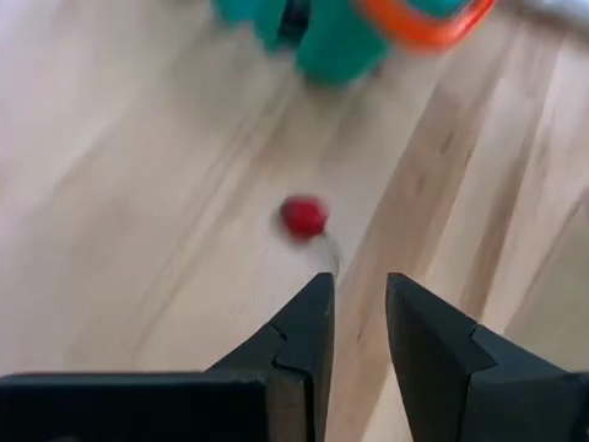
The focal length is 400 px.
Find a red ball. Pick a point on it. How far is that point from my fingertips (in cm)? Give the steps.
Where the fingertips would meet: pixel (367, 294), depth ≈ 11.0 cm
Red ball: pixel (304, 213), depth ≈ 19.3 cm
Ahead = object depth − fingertip depth = 19.3 − 11.0 = 8.3 cm
Right of the fingertips ≈ -2.2 cm
Down from the fingertips ≈ -2.5 cm
Straight-line distance = √(ahead² + right² + down²) = √(8.3² + (-2.2)² + (-2.5)²) = 8.9 cm
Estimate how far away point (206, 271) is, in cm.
18.4
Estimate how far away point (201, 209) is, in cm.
19.0
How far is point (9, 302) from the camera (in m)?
0.15
